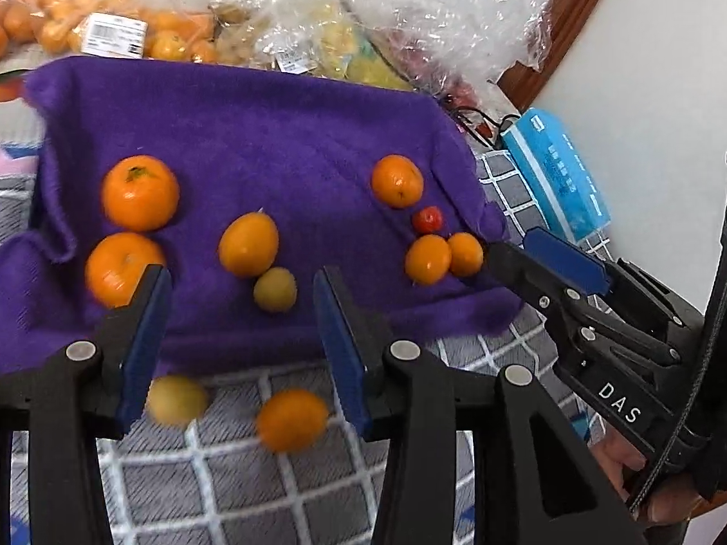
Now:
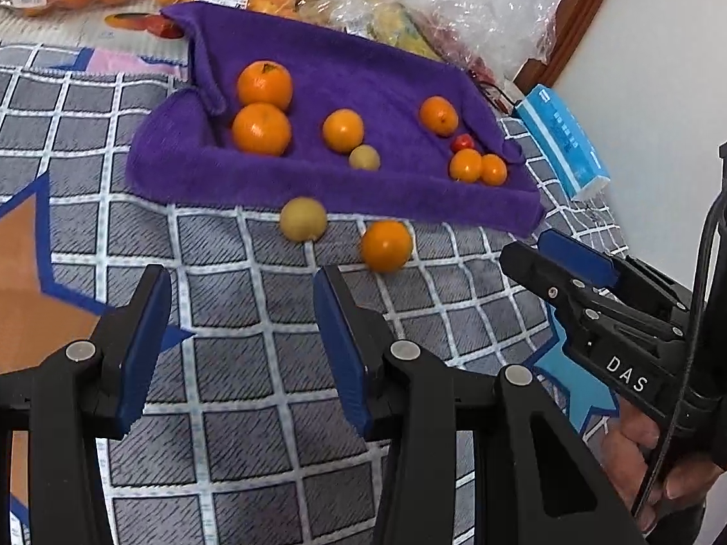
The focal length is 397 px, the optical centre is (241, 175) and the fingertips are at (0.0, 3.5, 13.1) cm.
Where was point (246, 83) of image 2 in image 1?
[113, 195]
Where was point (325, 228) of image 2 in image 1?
[212, 397]
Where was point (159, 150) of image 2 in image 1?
out of view
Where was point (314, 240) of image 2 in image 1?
[197, 416]
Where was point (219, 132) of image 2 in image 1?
[71, 283]
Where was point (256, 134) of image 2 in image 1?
[113, 286]
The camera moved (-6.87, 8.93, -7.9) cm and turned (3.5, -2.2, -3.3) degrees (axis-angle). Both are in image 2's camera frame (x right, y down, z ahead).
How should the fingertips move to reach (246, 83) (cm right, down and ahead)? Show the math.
In image 1: (113, 195)
Lens distortion: small
With the camera's turn undone = (113, 195) rotated by (-3.5, 2.2, 3.3) degrees = (127, 212)
Parallax in y = 212 − 83 = 129 px
Pixels from centre = 212 − 175 = 37 px
Depth = (focal length × move down − pixels from centre × move ahead) ÷ parallax = (397 × 8.93 − 37 × (-7.9)) ÷ 129 = (3545.21 − (-292.3)) ÷ 129 = 3837.51 ÷ 129 = 29.7 cm
Right of the camera = (x − centre x) × depth ÷ focal length = (246 − 241) × 29.7 ÷ 397 = 0.4 cm
Down from the camera = (y − centre y) × depth ÷ focal length = (83 − 175) × 29.7 ÷ 397 = -6.9 cm
Offset = (right, down, depth) − fingertips = (0.4, -6.9, 29.7) − (0.0, 3.5, 13.1) = (0.4, -10.4, 16.6) cm
Between the fingers? no
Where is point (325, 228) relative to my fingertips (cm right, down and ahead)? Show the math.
In image 1: (212, 397)
Lens distortion: too large to triangulate
Depth by eye ≈ 23.7 cm
Right of the camera = (x − centre x) × depth ÷ focal length = (325 − 241) × 23.7 ÷ 397 = 5.0 cm
Down from the camera = (y − centre y) × depth ÷ focal length = (228 − 175) × 23.7 ÷ 397 = 3.2 cm
Offset = (right, down, depth) − fingertips = (5.0, 3.2, 23.7) − (0.0, 3.5, 13.1) = (5.0, -0.3, 10.6) cm
Between the fingers? no
